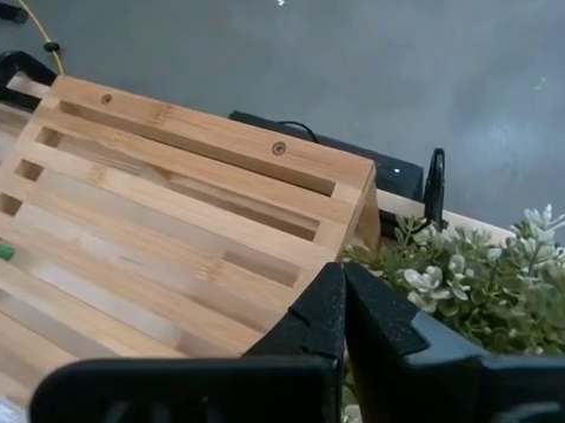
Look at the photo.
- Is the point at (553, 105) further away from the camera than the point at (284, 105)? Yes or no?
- No.
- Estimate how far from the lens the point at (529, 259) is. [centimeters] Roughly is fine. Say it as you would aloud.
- Fifteen centimetres.
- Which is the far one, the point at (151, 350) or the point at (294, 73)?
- The point at (294, 73).
